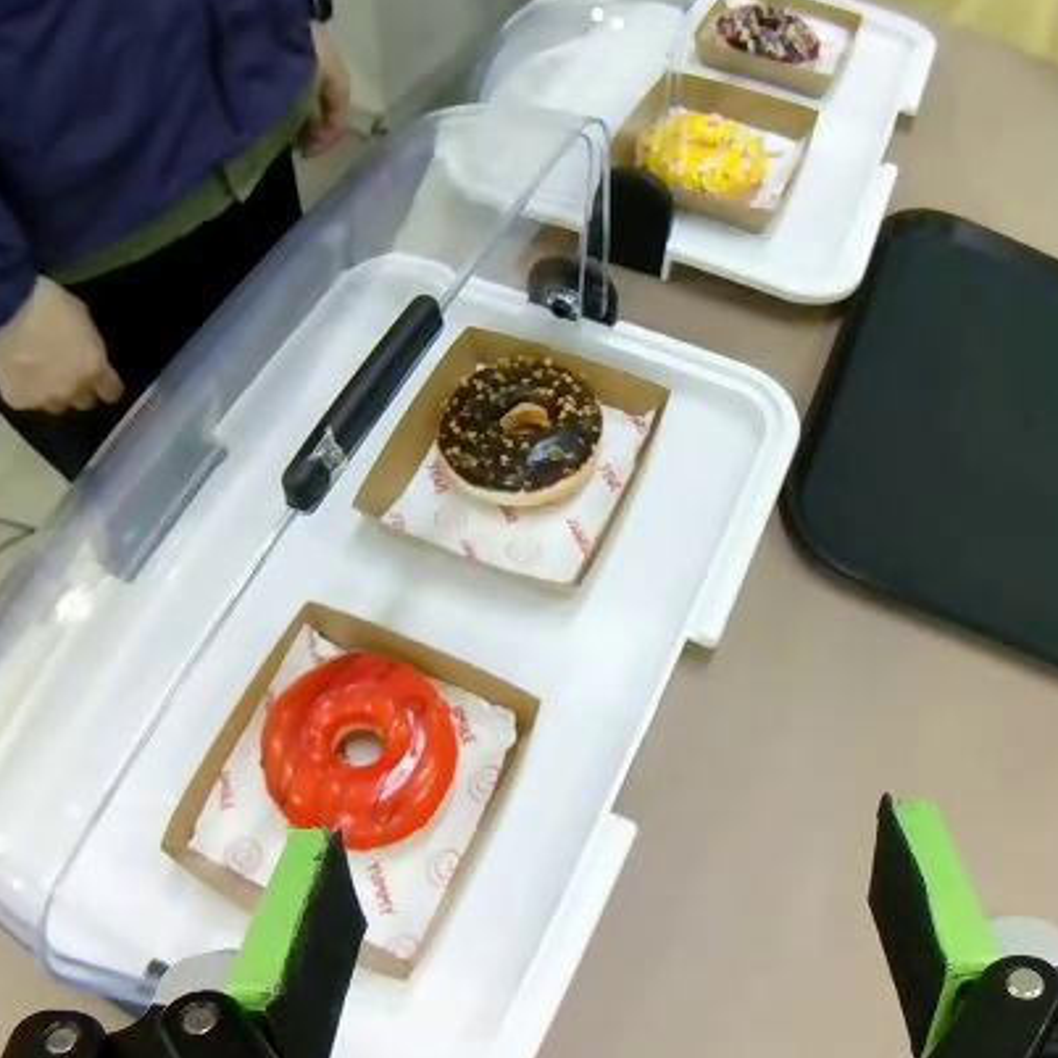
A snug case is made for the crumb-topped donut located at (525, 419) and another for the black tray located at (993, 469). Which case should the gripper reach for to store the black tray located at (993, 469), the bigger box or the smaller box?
the bigger box
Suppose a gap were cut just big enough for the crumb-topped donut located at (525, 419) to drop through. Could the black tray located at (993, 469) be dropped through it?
no
